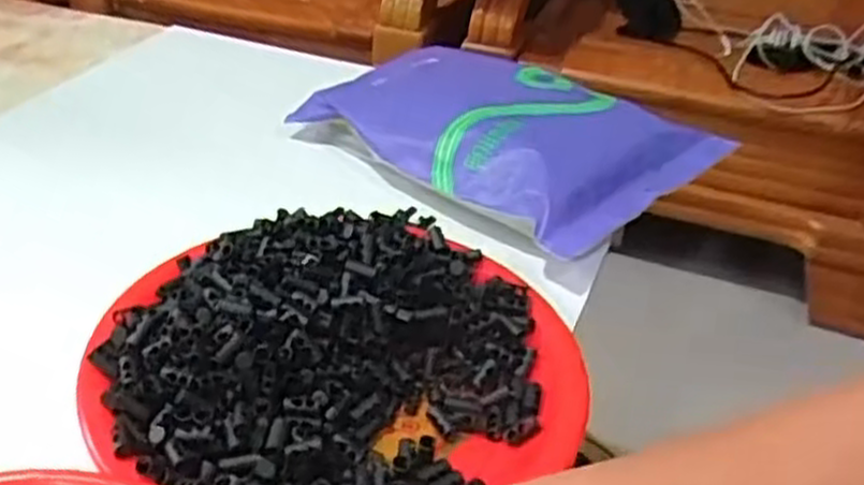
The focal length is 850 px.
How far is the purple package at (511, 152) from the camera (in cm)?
66.5
